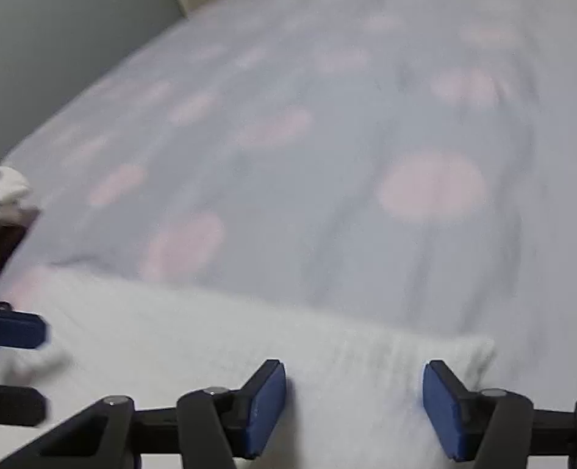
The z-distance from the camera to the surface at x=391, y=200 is 30.3 cm.
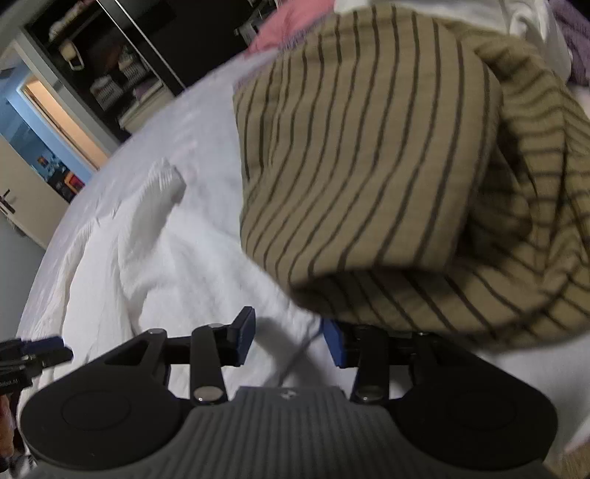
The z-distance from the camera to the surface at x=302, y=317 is 17.7 cm.
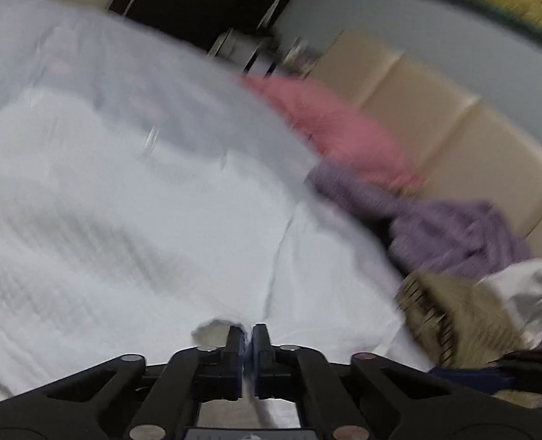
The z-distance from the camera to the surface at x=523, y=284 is 44.6 cm.
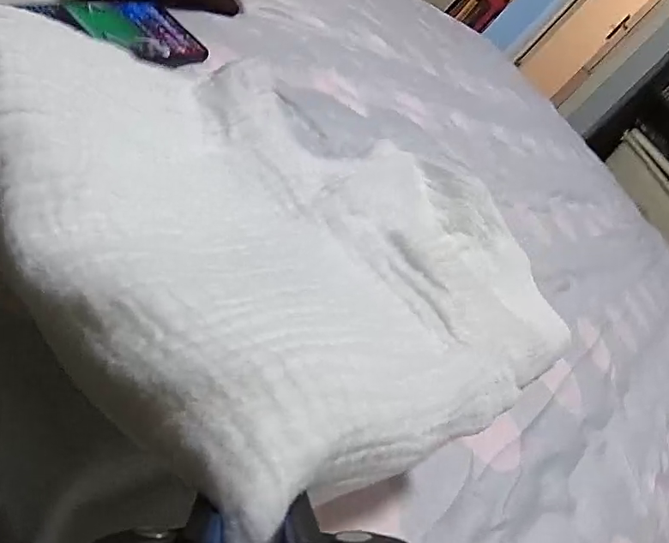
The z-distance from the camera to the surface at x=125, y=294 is 13.7 cm.
